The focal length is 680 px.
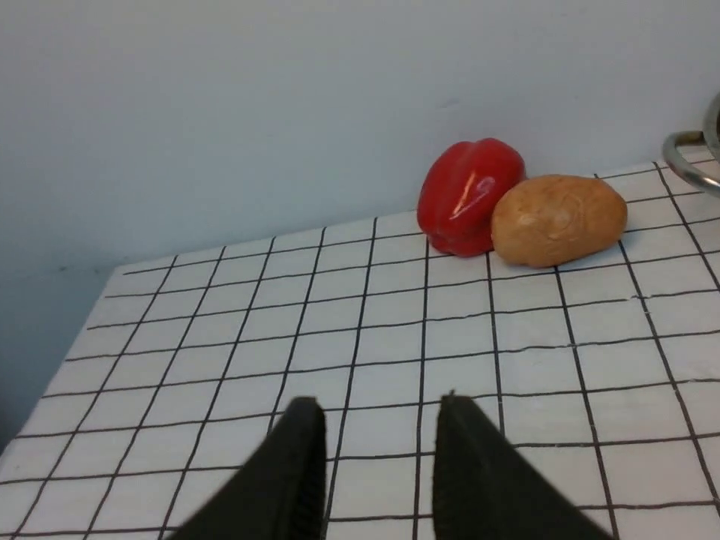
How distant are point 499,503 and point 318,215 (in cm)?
53.3

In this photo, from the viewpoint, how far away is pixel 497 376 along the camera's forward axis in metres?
0.41

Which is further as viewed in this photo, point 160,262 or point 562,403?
point 160,262

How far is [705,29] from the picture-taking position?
1.653ft

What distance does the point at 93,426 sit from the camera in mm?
458

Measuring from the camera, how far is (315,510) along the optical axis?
0.10 meters

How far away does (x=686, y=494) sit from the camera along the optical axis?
1.043 feet

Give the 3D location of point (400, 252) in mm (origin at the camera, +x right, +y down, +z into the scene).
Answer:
(32, -14, 538)

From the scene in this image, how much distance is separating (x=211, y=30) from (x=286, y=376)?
0.855 feet

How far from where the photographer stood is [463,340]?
439mm

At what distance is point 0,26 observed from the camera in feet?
1.65

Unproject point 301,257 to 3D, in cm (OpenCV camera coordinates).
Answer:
(-4.9, -1.0, 56.7)

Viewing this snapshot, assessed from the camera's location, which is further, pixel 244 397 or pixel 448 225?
pixel 448 225

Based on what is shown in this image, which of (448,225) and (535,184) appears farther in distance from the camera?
(448,225)

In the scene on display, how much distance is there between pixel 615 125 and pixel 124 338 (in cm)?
42.8

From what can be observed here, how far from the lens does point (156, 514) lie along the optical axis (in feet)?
1.25

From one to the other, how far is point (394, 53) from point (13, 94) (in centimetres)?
30.0

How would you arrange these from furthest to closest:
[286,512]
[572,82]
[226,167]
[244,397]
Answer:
[226,167] > [572,82] > [244,397] > [286,512]

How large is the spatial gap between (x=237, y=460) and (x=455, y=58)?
0.33 m

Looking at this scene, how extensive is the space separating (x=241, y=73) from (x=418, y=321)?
0.24 metres

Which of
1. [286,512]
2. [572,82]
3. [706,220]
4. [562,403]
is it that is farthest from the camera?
[572,82]

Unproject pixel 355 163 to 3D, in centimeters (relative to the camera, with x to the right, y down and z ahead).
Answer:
(-0.4, -9.0, 57.3)

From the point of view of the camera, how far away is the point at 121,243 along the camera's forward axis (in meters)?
0.63
